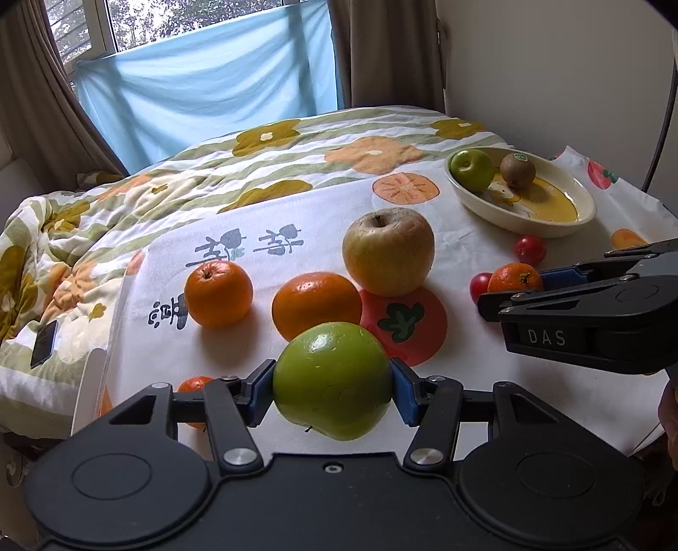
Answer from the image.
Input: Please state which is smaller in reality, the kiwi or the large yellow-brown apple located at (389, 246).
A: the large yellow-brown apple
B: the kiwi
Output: B: the kiwi
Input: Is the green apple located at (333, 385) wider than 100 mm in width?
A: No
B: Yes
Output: A: No
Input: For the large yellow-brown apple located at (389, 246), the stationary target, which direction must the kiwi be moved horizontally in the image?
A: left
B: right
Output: A: left
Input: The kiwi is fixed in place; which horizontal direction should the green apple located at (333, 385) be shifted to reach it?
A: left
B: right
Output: B: right
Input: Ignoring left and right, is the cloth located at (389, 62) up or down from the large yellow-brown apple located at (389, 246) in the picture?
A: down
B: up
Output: B: up
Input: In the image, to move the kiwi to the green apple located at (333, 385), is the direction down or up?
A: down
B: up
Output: A: down
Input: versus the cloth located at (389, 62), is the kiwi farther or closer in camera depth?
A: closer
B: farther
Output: A: closer
